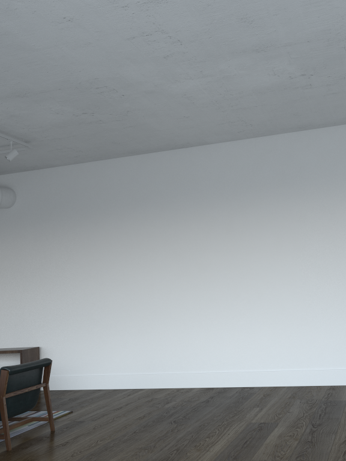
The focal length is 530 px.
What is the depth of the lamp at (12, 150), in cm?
622.5
